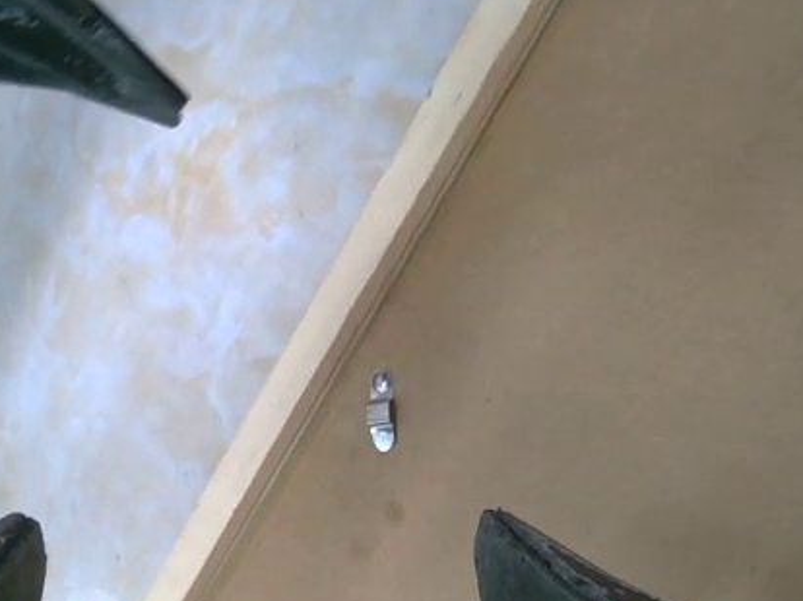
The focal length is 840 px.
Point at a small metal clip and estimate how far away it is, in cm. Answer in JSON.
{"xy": [381, 392], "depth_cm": 24.1}
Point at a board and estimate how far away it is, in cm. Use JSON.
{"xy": [712, 284], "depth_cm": 18.8}
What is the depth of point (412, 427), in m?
0.234
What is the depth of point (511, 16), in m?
0.213
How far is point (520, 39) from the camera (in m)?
0.214
